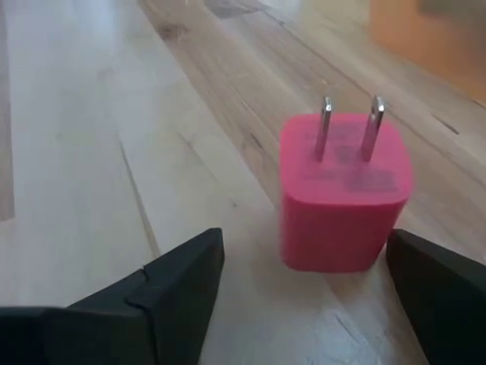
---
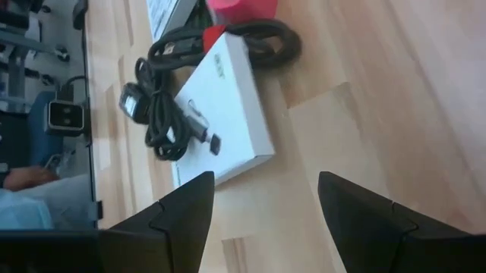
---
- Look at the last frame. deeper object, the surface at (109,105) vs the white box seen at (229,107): The surface at (109,105)
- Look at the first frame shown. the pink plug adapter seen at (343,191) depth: 3 inches
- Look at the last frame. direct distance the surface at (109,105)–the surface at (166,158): 9 inches
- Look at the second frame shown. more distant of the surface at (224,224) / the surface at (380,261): The surface at (224,224)
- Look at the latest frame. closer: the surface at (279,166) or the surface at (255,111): The surface at (255,111)
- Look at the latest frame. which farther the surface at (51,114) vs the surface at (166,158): The surface at (51,114)
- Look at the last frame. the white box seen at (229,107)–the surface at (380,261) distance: 4 inches
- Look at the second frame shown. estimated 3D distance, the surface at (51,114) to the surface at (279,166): 14 inches
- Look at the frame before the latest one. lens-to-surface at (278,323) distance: 4 inches
